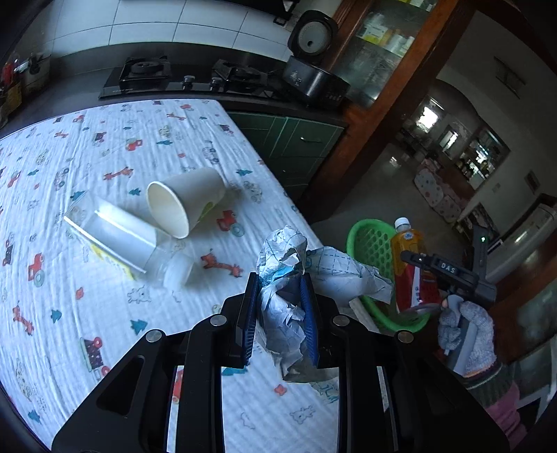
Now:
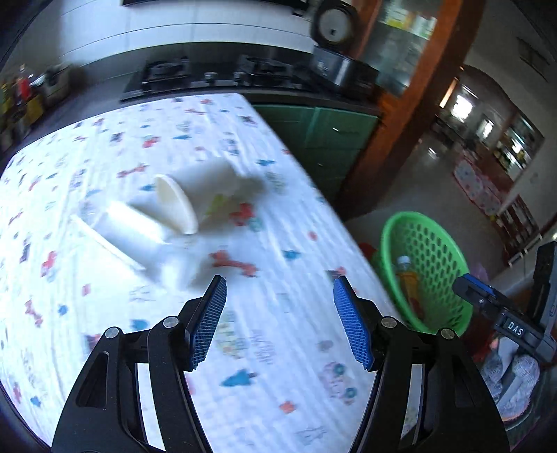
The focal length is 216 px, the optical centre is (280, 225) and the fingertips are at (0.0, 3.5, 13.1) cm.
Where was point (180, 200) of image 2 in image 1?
[176, 207]
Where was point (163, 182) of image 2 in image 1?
[159, 188]
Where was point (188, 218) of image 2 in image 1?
[182, 224]
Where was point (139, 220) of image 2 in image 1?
[131, 223]
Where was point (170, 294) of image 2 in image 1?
[168, 294]
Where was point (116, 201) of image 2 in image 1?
[105, 203]
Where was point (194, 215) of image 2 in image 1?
[187, 221]
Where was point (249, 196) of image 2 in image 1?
[230, 204]
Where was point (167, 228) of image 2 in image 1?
[159, 232]
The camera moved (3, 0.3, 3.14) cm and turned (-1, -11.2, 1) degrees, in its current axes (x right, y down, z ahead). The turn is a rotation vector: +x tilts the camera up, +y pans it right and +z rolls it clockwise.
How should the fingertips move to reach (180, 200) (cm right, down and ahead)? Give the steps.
In image 1: (176, 207)
Lens distortion: small
Without the rotation = (176, 207) rotated by (1, 11.2, -1) degrees = (224, 206)
Disparity in x = 224 - 180 = 44 px
Pixels from centre = 224 - 280 = -56 px
Depth = (focal length × move right - pixels from centre × move ahead) / disparity = (216 × 3 - (-56) × 3.14) / 44 = (648 - (-175.84)) / 44 = 823.84 / 44 = 18.7 cm
Right of the camera ≈ -9.4 cm
Down from the camera ≈ -2.3 cm
Offset = (right, down, depth) - fingertips = (-9.4, -2.3, 18.7) - (0.0, 3.5, 13.1) = (-9.4, -5.8, 5.6) cm
Between the fingers? no
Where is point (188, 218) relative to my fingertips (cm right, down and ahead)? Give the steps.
In image 1: (182, 224)
Lens distortion: small
Without the rotation = (182, 224) rotated by (1, 11.2, -1) degrees = (229, 222)
Disparity in x = 229 - 188 = 41 px
Pixels from centre = 229 - 280 = -51 px
Depth = (focal length × move right - pixels from centre × move ahead) / disparity = (216 × 3 - (-51) × 3.14) / 41 = (648 - (-160.14)) / 41 = 808.14 / 41 = 19.7 cm
Right of the camera ≈ -9.0 cm
Down from the camera ≈ -0.6 cm
Offset = (right, down, depth) - fingertips = (-9.0, -0.6, 19.7) - (0.0, 3.5, 13.1) = (-9.0, -4.1, 6.6) cm
Between the fingers? no
